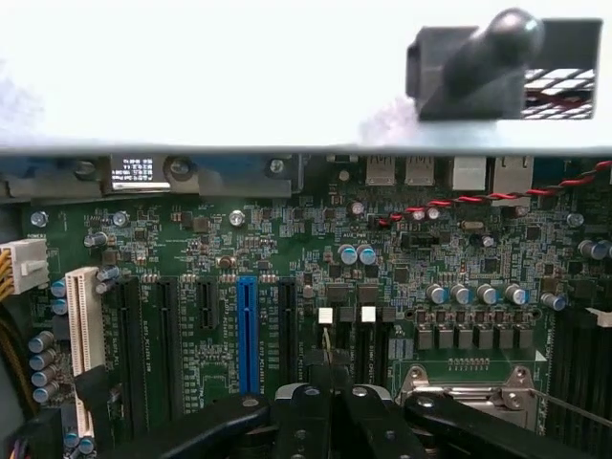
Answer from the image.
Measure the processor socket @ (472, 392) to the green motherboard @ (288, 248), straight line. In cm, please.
12
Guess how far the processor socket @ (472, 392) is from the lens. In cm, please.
20
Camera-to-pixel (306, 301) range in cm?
19
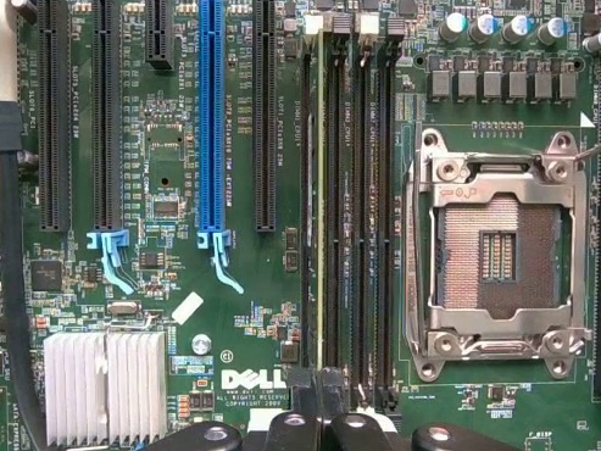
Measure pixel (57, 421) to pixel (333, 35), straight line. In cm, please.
18
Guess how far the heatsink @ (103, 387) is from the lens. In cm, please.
18
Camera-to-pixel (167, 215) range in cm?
19
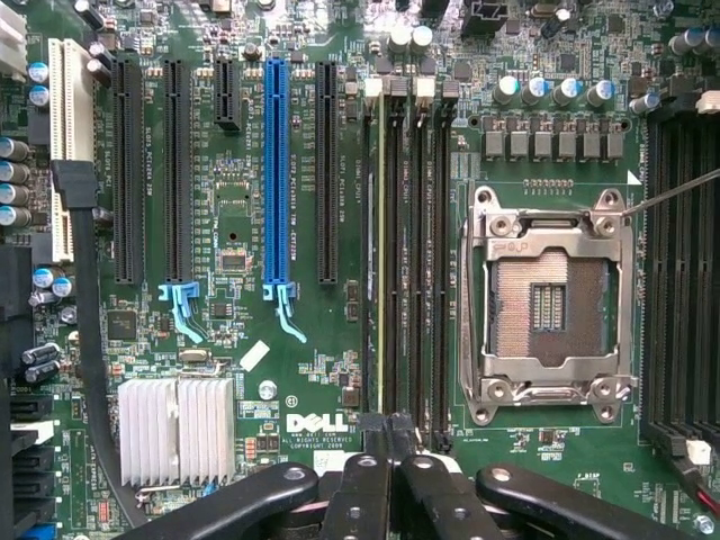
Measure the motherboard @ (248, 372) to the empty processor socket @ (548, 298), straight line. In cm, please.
13
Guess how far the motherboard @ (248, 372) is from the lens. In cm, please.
19
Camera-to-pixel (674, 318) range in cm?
19
